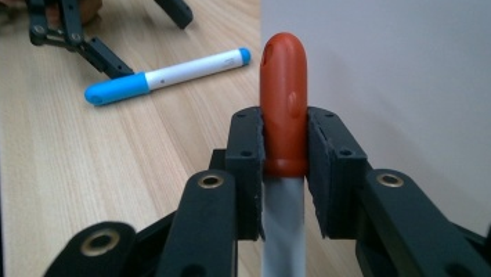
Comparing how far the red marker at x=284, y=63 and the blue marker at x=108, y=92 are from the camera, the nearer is the red marker.
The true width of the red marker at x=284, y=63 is 15 mm.
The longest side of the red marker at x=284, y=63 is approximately 48 mm.
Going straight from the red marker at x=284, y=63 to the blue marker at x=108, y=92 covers 179 mm.
